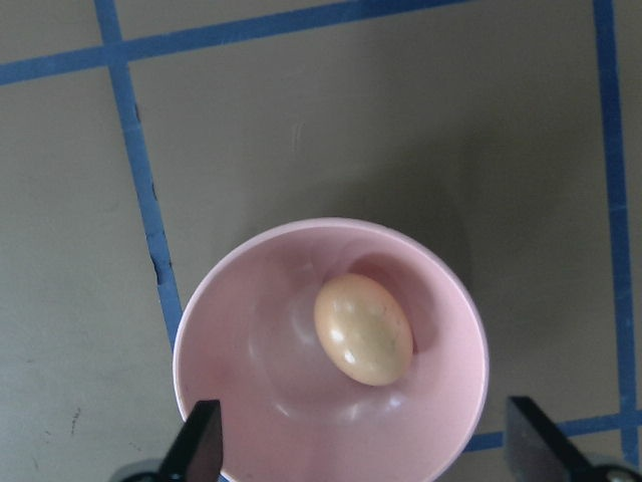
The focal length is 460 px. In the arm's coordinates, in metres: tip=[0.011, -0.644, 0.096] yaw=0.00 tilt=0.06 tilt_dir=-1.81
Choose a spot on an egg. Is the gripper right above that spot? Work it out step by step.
Egg: at (363, 329)
Where the gripper would land: (352, 349)
Error right in the image ≈ 0.005 m
Error up in the image ≈ 0.009 m
Image right, in the arm's axes = (cos(yaw), sin(yaw)) = (cos(0.00), sin(0.00)) = (1.000, 0.000)
Image up, in the arm's axes = (-sin(yaw), cos(yaw)) = (0.000, 1.000)
Move = error right × image right + error up × image up = 0.005 × (1.000, 0.000) + 0.009 × (0.000, 1.000) = (0.005, 0.009) m
Target = tip + move = (0.011, -0.644) + (0.005, 0.009) = (0.016, -0.635) m
Length of the move = √(0.005² + 0.009²) = 0.010 m
Lined up (within 0.02 m)? 0.010 < 0.02, so yes
